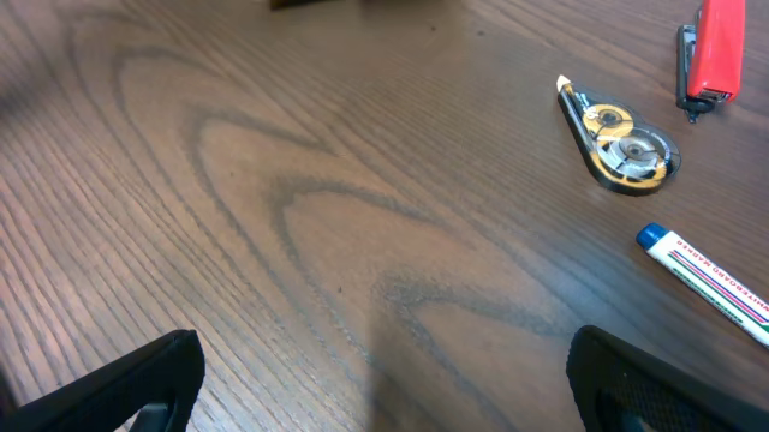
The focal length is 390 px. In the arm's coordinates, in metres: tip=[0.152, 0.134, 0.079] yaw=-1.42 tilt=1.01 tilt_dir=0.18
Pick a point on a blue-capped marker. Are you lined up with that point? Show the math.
Blue-capped marker: pixel (719, 288)
Where the gripper would land if it went straight down: (391, 406)
Error right in the image ≈ 0.154 m
Error up in the image ≈ 0.047 m
Image right, in the arm's axes = (cos(yaw), sin(yaw)) = (cos(-1.42), sin(-1.42)) = (0.150, -0.989)
Image up, in the arm's axes = (-sin(yaw), cos(yaw)) = (0.989, 0.150)
Move = error right × image right + error up × image up = 0.154 × (0.150, -0.989) + 0.047 × (0.989, 0.150) = (0.070, -0.145) m
Target = tip + move = (0.152, 0.134) + (0.070, -0.145) = (0.222, -0.011) m
Length of the move = √(0.070² + (-0.145)²) = 0.161 m
Lined up (within 0.02 m)? 0.161 ≥ 0.02, so no
